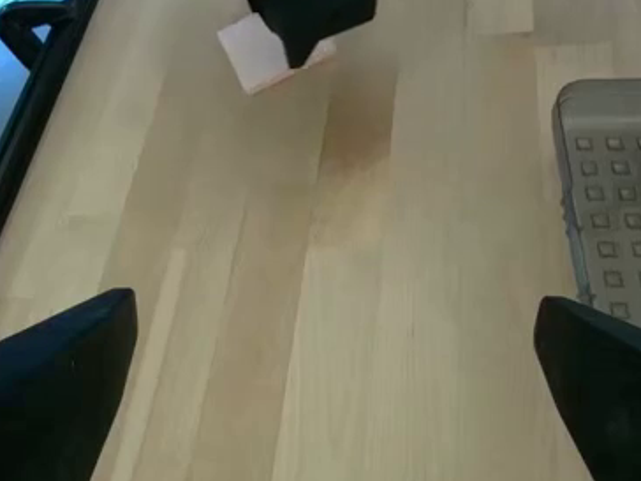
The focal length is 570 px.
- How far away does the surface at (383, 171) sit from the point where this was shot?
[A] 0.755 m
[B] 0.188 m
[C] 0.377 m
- [C] 0.377 m
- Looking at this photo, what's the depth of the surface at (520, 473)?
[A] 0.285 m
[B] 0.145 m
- [A] 0.285 m
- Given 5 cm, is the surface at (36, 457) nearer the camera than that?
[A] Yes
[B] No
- [B] No
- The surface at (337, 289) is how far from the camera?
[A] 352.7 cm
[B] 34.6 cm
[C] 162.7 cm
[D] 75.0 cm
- [B] 34.6 cm
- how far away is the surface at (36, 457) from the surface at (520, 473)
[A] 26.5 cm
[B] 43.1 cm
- [A] 26.5 cm
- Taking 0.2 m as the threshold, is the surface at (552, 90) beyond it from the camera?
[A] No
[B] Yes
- [B] Yes
